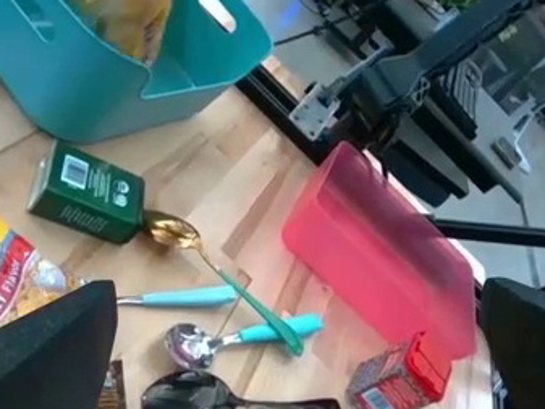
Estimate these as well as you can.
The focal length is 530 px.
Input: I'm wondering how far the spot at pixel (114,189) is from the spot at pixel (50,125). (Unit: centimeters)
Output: Close to 8.3 cm.
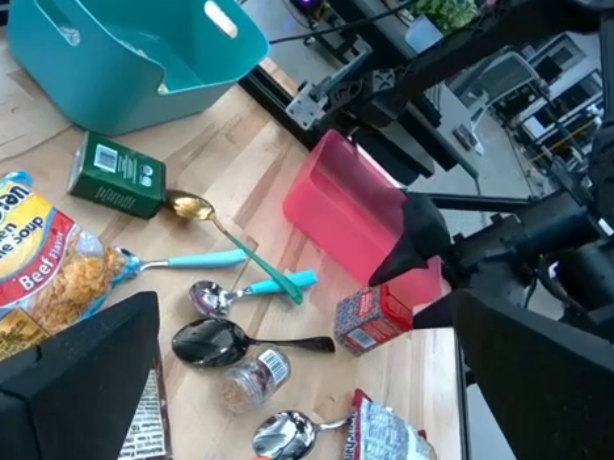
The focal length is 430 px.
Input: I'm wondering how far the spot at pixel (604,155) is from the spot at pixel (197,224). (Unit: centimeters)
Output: Close to 38.0 cm.
